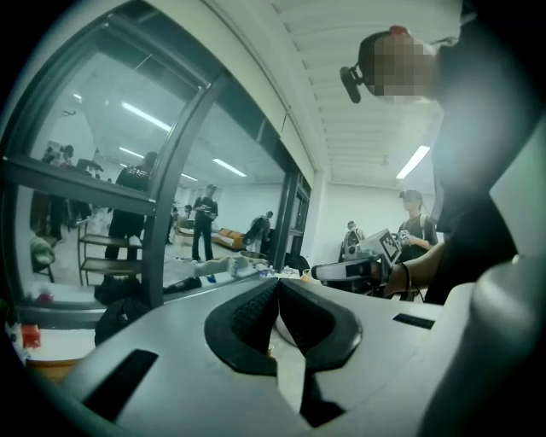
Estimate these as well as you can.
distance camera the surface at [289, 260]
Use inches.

Roughly 88.3 inches.

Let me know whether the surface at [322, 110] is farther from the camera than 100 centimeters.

yes

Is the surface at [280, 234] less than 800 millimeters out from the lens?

no

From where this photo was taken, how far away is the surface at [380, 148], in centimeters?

Somewhere near 185.9 centimeters.

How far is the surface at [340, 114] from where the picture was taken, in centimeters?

Around 151.5 centimeters.

